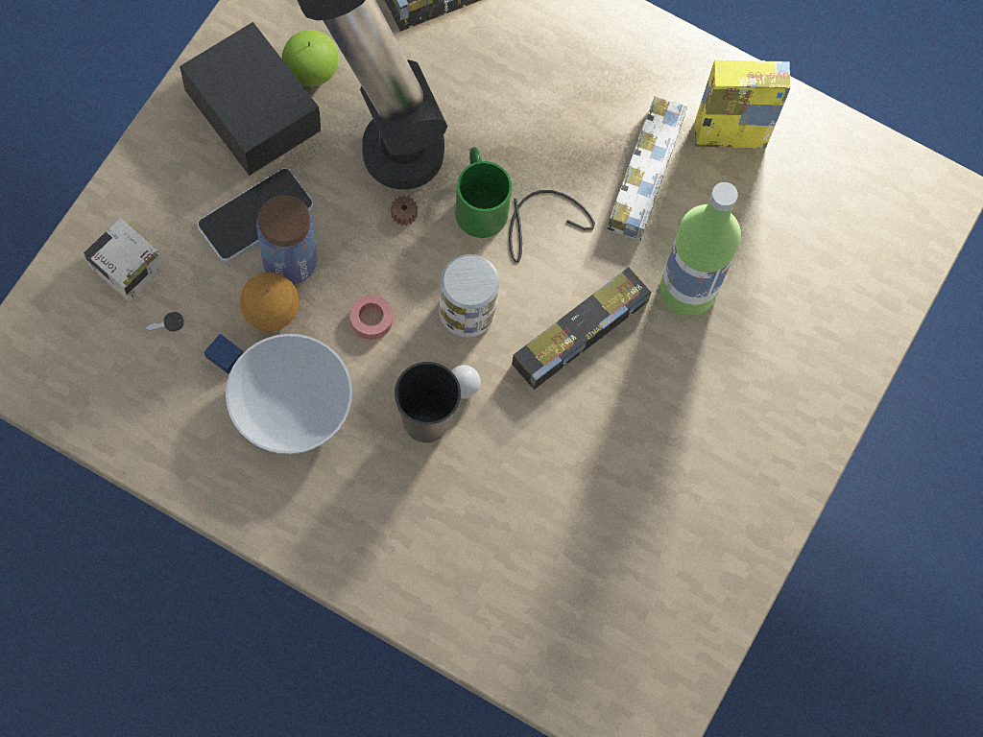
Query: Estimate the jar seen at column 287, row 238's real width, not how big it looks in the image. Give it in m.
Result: 0.07
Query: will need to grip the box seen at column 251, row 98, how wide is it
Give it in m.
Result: 0.13
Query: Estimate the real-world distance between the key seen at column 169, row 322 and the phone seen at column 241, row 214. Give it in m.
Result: 0.18
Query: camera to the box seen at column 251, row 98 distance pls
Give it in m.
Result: 2.53
